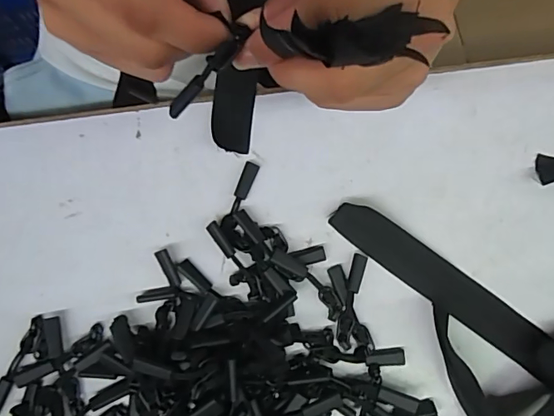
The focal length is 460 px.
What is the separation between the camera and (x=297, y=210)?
294mm

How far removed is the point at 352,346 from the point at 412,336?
0.038 meters

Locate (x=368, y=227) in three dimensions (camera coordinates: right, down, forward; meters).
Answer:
(0.056, 0.012, 0.287)

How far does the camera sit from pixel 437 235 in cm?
29.1

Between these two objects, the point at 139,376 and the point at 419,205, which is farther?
the point at 419,205

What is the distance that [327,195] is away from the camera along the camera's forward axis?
294mm

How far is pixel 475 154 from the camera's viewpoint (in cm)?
30.2

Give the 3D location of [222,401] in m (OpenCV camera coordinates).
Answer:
(-0.030, 0.106, 0.252)

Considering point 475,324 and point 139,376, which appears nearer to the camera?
point 139,376

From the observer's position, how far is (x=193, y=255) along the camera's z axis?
0.946 ft

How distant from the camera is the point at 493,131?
304 mm

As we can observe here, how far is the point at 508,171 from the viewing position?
0.300 m

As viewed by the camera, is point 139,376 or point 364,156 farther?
point 364,156

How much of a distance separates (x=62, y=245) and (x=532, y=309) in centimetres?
29.3

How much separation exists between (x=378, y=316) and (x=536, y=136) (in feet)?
0.516

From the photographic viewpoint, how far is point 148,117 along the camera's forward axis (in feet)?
0.991

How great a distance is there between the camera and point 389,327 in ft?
0.933

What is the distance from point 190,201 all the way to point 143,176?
34mm

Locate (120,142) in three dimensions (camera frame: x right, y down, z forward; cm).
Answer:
(-10.1, -4.2, 30.0)

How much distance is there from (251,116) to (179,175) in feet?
0.198

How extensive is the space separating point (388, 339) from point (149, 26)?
0.711 ft
